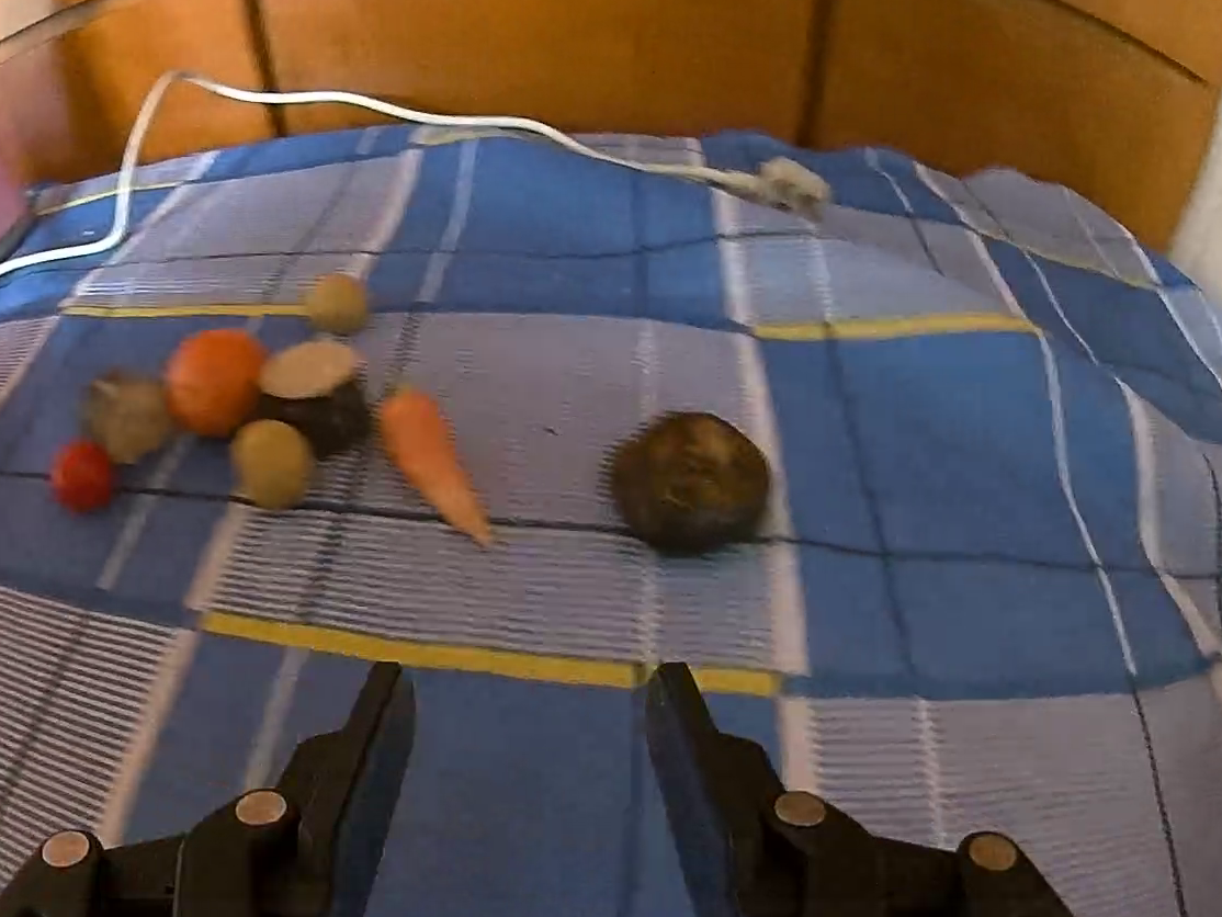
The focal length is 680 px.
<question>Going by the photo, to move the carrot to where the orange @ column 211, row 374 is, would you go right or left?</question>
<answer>left</answer>
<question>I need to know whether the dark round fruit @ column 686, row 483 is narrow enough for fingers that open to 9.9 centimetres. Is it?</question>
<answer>yes</answer>
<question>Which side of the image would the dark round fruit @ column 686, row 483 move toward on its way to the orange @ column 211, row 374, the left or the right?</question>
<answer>left</answer>
